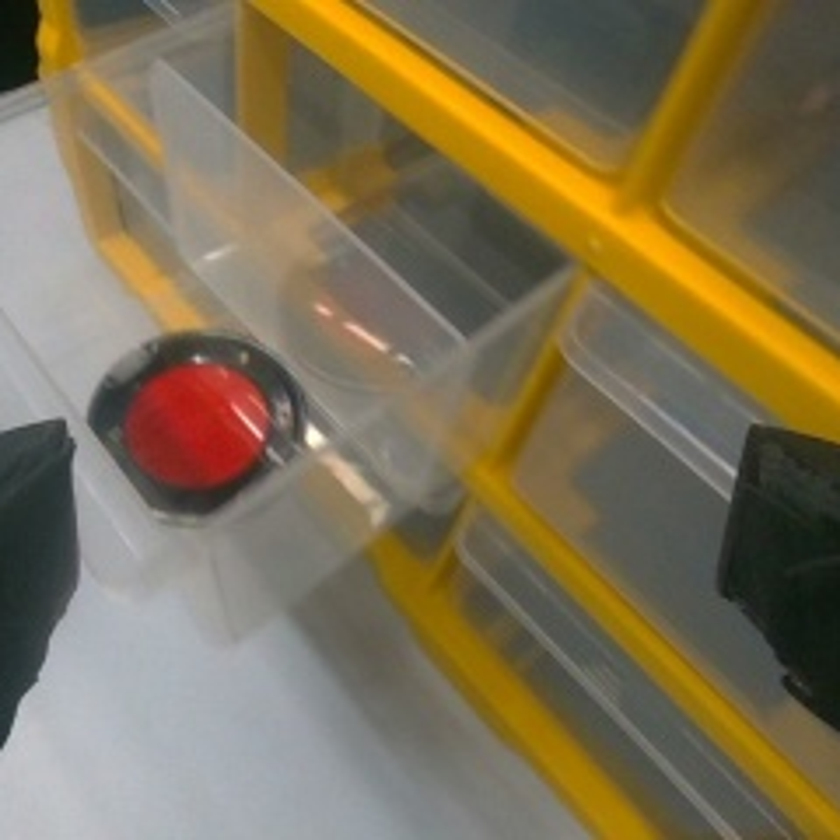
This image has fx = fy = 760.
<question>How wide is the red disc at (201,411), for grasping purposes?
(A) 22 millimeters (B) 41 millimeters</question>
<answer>B</answer>
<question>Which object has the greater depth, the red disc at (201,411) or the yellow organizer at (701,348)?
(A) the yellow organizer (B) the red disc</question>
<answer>B</answer>
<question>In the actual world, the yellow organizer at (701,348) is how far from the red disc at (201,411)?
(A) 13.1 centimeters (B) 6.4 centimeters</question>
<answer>A</answer>
